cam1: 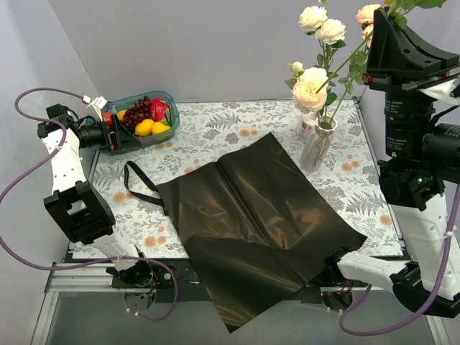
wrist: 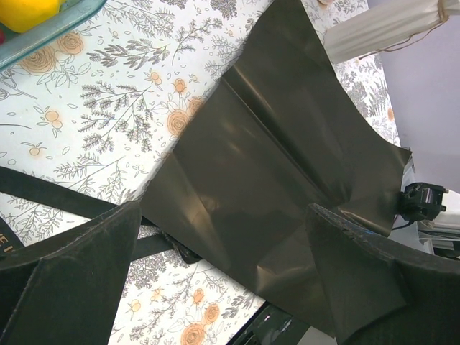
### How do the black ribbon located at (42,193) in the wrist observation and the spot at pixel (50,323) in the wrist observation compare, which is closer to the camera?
spot at pixel (50,323) in the wrist observation

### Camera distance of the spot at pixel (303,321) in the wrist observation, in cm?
55.3

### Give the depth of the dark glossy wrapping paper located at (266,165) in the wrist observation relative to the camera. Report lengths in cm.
49.7

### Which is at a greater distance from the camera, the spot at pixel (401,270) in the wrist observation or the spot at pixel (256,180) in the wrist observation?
spot at pixel (256,180) in the wrist observation

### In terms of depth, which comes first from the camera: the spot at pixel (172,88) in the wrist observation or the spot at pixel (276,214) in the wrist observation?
spot at pixel (172,88) in the wrist observation

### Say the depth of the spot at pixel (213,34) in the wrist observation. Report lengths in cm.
44.2

